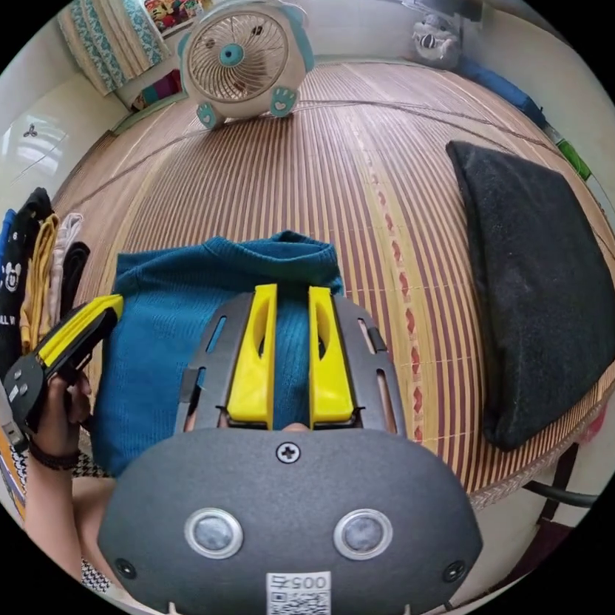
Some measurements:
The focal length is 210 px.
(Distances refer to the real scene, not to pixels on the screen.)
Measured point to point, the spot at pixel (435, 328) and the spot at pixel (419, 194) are seven inches apart.
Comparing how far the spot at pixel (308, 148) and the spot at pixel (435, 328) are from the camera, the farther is the spot at pixel (308, 148).
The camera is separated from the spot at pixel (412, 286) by eight inches.
